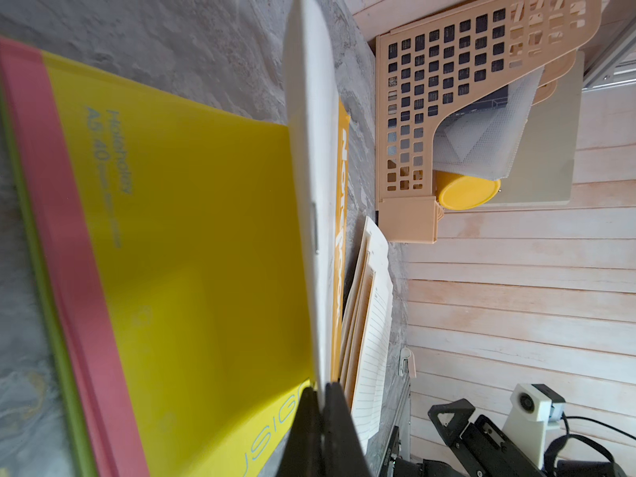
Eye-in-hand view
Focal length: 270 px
Say which is nearer to the lens: pixel 353,389 or pixel 35,193.
Pixel 35,193
How far is pixel 372,287 to pixel 255,423? Roughly is fine.
21 cm
Give an estimate of the distance between pixel 353,389 and pixel 510,47. Roughly is fine.
46 cm
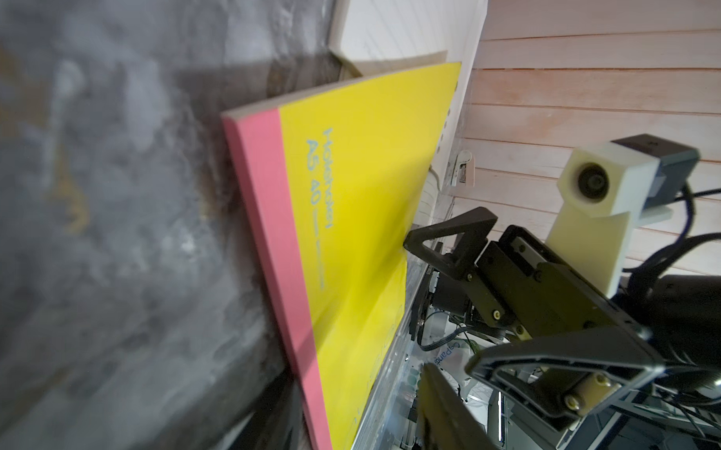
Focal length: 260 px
Say which is nearer to the lens: pixel 476,111 or pixel 75,413.
Pixel 75,413
How far is pixel 565,105 to pixel 256,383? Roughly is fine.
70 cm
Give an estimate of the distance between pixel 75,413 and pixel 375,379. Roughly is fine.
23 cm
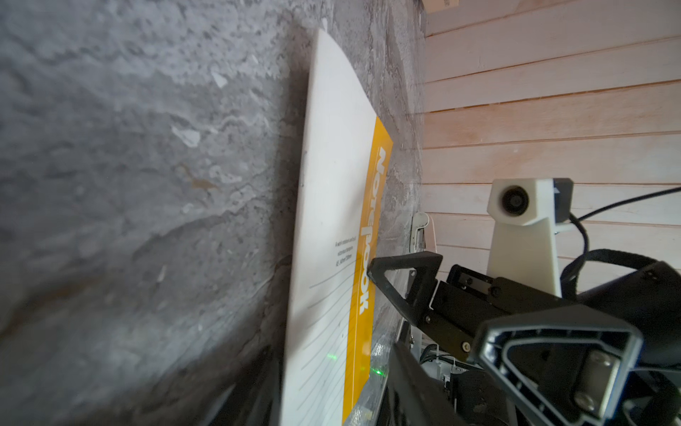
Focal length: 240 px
Say which is nearer to the lens: pixel 395,59 or pixel 290,135.
Pixel 290,135
How far is pixel 328,283 to pixel 189,102? Roughly is fine.
9 cm
Give an estimate of the distance between pixel 293,25 and pixel 562,103. Roughly is fine.
48 cm
